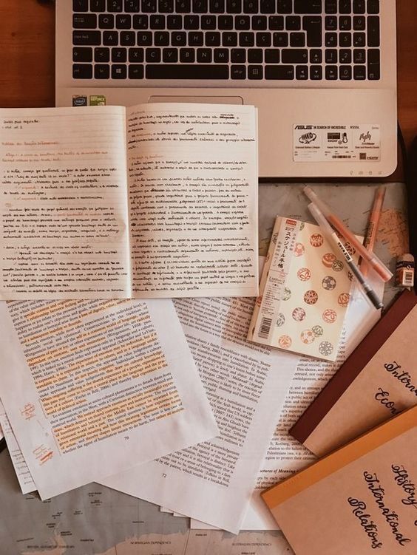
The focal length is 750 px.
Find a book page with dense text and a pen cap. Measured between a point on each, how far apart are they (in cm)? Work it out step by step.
Book page with dense text: pixel (235, 413), depth ≈ 82.9 cm
Pen cap: pixel (320, 219), depth ≈ 82.6 cm
Offset across the image ≈ 23.5 cm
Depth offset = 82.9 - 82.6 = 0.3 cm
Total distance = √(offset across the image² + depth offset²) = √(23.5² + 0.3²) = 23.5 cm
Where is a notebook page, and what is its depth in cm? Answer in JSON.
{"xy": [192, 199], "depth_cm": 80.8}
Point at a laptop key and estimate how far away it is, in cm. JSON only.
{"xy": [186, 71], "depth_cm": 80.7}
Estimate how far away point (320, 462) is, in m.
0.813
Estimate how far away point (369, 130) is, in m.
0.813
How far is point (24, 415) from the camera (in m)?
0.822
